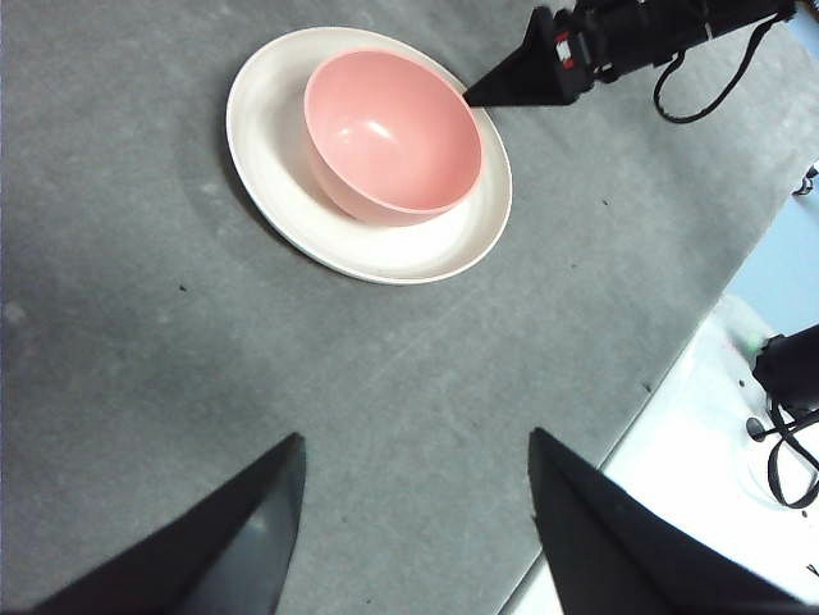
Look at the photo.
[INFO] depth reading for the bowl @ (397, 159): 42.0 cm.
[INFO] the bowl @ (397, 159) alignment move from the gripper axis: Left by 1.7 cm; up by 2.5 cm.
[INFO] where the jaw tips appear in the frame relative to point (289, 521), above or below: Above.
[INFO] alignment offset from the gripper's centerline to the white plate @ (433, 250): Right by 0.9 cm; down by 3.3 cm.
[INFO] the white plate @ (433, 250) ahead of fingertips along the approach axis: 28.8 cm.
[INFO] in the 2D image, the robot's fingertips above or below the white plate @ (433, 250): Below.
